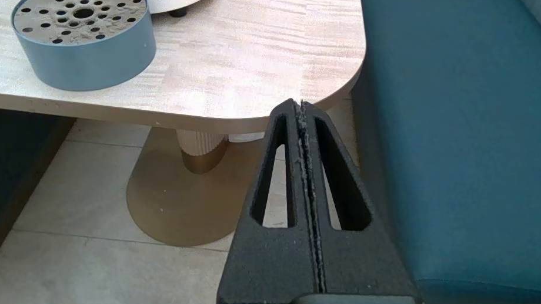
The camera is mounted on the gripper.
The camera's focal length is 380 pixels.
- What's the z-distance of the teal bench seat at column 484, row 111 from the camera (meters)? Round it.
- About 0.81 meters from the camera.
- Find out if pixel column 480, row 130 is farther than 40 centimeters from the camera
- yes
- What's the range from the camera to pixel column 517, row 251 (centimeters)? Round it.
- 60 centimeters, roughly.
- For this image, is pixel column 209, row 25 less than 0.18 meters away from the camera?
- no
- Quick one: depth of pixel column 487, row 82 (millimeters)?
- Estimated at 867 millimeters.
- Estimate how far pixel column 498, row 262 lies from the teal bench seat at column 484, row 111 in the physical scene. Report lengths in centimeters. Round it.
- Best guess: 35 centimeters.
